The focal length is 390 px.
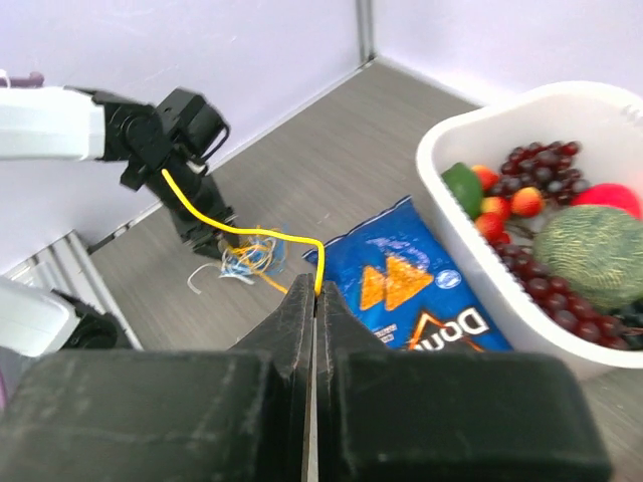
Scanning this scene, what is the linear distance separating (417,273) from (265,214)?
0.887 ft

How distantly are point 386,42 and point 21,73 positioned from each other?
2.208 feet

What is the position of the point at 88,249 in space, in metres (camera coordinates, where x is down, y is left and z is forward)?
(0.016, 0.412, 0.688)

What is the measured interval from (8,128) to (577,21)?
2.275 feet

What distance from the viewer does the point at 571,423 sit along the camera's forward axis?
0.102ft

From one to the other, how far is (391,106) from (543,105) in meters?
0.301

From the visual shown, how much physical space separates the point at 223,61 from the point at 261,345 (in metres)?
0.724

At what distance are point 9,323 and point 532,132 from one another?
0.653 metres

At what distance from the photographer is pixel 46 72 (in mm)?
538

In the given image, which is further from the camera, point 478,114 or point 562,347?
point 478,114

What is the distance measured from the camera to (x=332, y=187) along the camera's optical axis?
0.665 m

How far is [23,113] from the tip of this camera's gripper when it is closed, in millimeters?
302

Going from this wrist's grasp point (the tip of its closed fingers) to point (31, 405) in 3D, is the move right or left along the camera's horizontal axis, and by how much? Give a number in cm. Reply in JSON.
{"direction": "left", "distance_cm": 2.1}

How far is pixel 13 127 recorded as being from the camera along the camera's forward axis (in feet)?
0.988

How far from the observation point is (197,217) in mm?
506

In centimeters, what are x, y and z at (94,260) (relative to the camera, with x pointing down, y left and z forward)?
(3.3, 38.1, 65.1)

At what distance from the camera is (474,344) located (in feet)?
1.442

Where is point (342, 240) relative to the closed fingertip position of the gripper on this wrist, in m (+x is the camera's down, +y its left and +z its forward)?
(-0.018, -0.030, 0.412)

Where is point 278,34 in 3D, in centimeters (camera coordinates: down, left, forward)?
(-38.9, 8.4, 73.9)

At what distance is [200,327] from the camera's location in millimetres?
551

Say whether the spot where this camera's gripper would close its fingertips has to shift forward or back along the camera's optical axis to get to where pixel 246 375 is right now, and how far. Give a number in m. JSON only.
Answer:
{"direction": "back", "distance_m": 0.113}

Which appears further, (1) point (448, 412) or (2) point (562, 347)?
(2) point (562, 347)

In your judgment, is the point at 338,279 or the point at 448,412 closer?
the point at 448,412

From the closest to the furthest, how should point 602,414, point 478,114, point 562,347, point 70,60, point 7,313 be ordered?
point 562,347, point 7,313, point 602,414, point 478,114, point 70,60

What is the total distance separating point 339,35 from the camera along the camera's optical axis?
2.733 feet

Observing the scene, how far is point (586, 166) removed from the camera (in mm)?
544

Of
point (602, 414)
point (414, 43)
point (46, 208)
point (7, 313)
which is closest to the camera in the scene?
point (7, 313)
